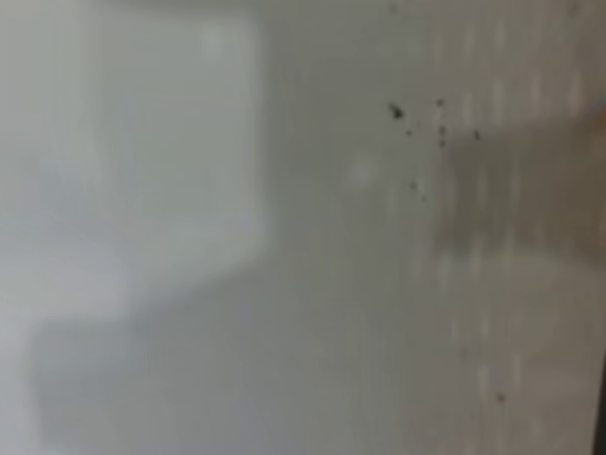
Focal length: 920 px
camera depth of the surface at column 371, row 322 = 15.8 cm
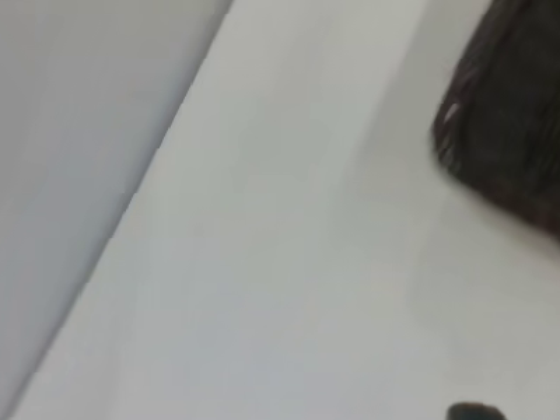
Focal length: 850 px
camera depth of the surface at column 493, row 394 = 59.3 cm
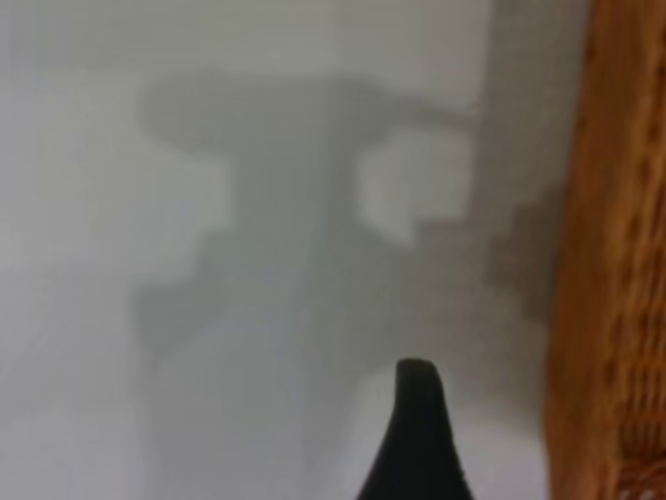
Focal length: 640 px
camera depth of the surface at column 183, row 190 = 24.1 cm
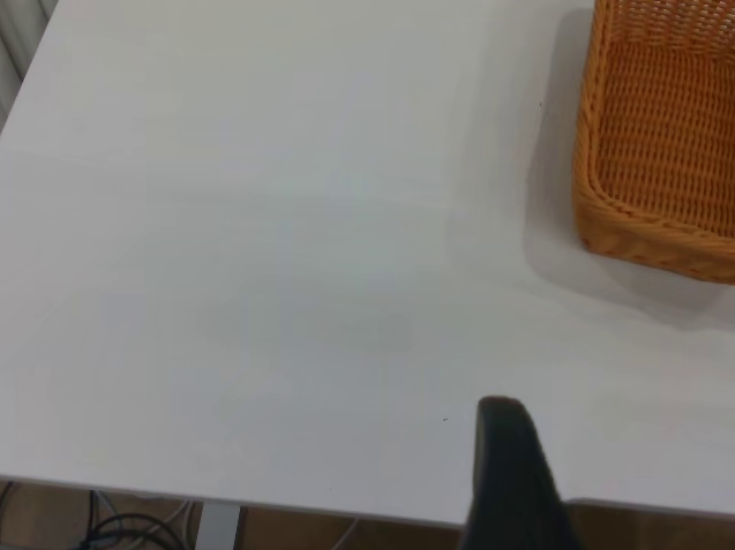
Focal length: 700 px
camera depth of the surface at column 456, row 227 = 53.7 cm
